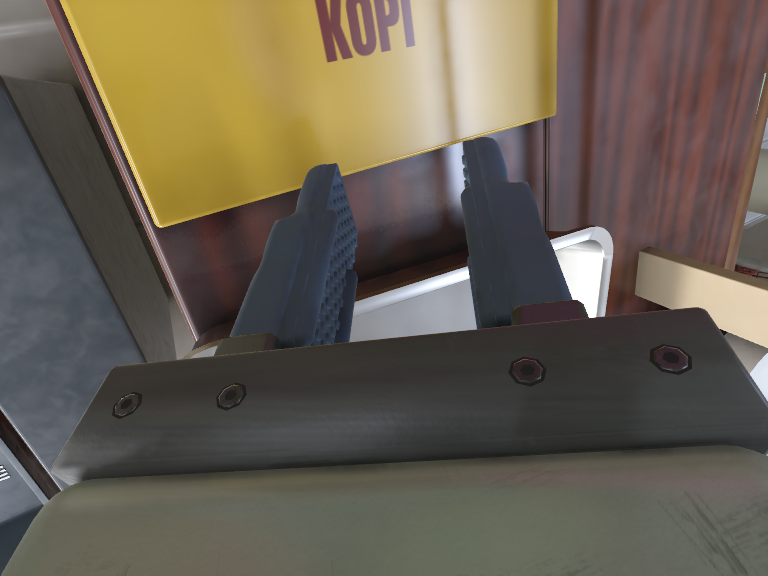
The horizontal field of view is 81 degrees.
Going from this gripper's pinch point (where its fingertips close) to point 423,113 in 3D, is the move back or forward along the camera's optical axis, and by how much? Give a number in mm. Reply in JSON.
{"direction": "forward", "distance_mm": 71}

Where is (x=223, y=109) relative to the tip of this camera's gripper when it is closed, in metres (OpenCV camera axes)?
(-0.072, -0.039, 0.031)

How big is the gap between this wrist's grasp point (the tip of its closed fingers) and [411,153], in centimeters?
8.4

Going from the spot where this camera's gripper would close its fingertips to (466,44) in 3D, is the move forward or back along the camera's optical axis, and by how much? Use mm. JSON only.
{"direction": "forward", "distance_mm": 68}

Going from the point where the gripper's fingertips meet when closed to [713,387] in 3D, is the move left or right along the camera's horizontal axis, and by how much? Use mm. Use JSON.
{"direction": "right", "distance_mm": 32}

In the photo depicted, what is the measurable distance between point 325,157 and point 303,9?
2.29 inches

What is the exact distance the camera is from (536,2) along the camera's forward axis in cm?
22.7

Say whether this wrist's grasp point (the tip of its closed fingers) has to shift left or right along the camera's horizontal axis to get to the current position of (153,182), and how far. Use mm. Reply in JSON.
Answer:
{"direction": "left", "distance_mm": 99}

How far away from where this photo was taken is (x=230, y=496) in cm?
5.6

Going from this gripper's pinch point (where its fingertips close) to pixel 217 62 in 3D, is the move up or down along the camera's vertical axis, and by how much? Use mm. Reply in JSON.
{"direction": "up", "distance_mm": 55}

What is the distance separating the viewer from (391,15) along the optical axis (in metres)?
0.198

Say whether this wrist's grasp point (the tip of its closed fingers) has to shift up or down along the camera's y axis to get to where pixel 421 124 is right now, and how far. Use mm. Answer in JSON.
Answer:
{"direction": "up", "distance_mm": 48}

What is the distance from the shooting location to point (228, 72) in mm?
177

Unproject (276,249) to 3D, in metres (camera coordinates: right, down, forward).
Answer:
(-0.027, -0.010, 0.113)

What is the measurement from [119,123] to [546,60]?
0.209m

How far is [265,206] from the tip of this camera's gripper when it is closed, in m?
0.087

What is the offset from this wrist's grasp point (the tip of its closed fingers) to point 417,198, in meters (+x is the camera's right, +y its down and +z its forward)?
(0.011, -0.016, 0.096)

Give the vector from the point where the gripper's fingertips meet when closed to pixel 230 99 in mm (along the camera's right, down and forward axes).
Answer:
(-69, -43, 31)

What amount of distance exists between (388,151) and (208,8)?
93mm

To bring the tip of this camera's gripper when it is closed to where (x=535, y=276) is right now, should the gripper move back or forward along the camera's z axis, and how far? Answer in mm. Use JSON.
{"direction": "back", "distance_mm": 63}
